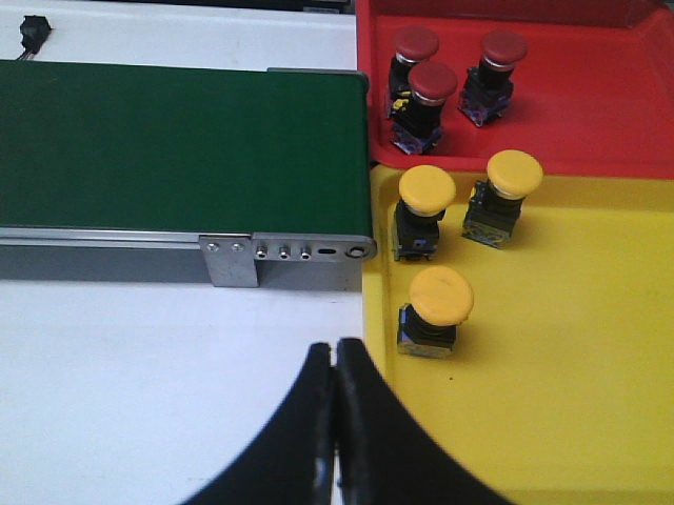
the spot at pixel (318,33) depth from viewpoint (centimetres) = 54.3
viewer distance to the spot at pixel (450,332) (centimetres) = 33.4
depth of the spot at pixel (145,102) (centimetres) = 37.8
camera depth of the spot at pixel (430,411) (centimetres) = 34.0
